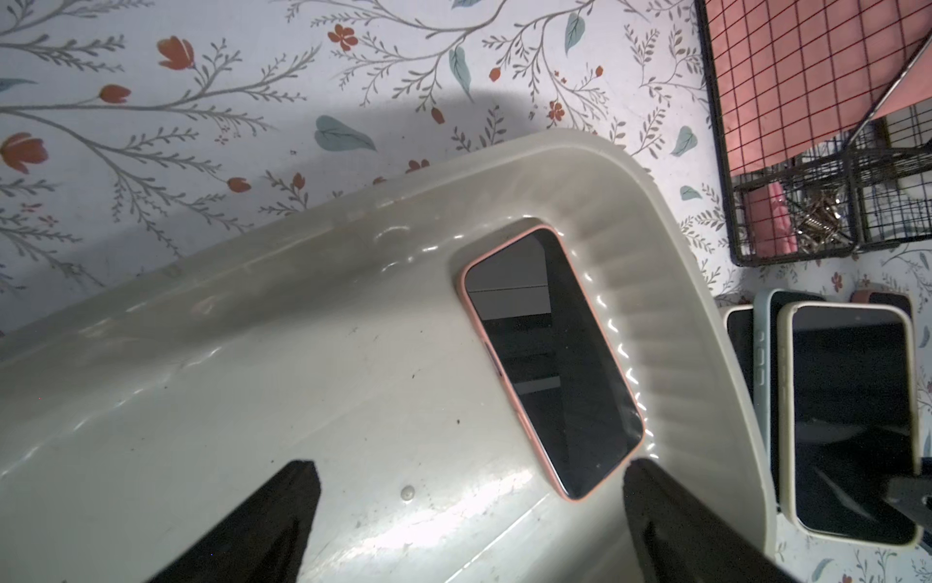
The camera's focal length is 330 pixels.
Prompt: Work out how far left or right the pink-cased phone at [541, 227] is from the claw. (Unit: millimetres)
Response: My estimate is 48 mm to the right.

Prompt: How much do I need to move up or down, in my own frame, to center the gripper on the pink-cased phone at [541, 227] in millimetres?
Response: Go 29 mm up.

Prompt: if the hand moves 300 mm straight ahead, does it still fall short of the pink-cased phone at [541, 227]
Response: no

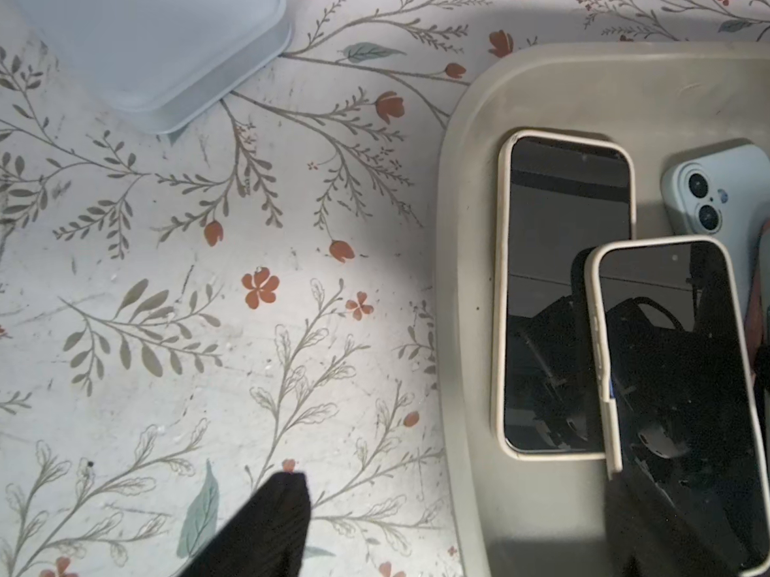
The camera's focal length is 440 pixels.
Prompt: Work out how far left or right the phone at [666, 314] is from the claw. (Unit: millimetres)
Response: My estimate is 106 mm to the right.

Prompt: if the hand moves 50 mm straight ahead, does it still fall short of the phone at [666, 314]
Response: yes

